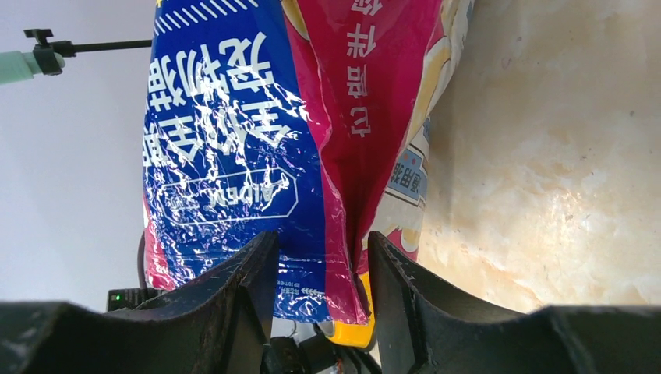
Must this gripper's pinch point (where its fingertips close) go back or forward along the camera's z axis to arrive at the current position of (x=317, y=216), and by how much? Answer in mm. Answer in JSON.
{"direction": "back", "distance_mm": 20}

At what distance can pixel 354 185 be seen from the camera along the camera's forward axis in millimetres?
124

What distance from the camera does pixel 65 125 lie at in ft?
2.08

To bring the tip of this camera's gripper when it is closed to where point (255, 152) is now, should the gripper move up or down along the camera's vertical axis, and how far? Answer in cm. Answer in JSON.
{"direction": "up", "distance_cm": 3.6}

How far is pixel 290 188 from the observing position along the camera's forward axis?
0.439ft

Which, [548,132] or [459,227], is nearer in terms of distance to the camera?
[548,132]

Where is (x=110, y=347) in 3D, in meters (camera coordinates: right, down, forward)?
(-0.026, 0.019, 0.040)

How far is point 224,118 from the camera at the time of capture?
14.1 cm

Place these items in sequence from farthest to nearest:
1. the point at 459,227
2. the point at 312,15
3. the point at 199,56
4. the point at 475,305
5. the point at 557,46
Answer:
the point at 459,227
the point at 557,46
the point at 199,56
the point at 312,15
the point at 475,305

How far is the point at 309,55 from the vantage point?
0.386 ft

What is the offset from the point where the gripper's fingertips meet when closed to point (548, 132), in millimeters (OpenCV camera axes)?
(120, -51, 30)

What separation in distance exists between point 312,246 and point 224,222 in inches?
1.81

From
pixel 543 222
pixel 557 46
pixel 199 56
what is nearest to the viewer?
pixel 199 56

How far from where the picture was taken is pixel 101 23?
2.043ft

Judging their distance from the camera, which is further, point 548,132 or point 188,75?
point 548,132

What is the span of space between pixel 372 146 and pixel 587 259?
0.14 m

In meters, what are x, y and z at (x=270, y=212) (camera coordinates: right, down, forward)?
(-0.025, 0.009, 0.139)

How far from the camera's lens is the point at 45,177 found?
0.64 m

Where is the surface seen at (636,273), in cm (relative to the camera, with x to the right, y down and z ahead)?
(14.4, 4.0, 15.7)

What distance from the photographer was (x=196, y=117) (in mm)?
147

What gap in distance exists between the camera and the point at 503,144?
206 millimetres

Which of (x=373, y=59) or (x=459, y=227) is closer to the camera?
(x=373, y=59)

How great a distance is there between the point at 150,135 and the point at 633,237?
233mm

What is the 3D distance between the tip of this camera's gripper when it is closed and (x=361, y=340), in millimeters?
390

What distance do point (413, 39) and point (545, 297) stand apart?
178 millimetres

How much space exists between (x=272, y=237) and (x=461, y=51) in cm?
17.3

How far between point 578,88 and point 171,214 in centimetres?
20.6
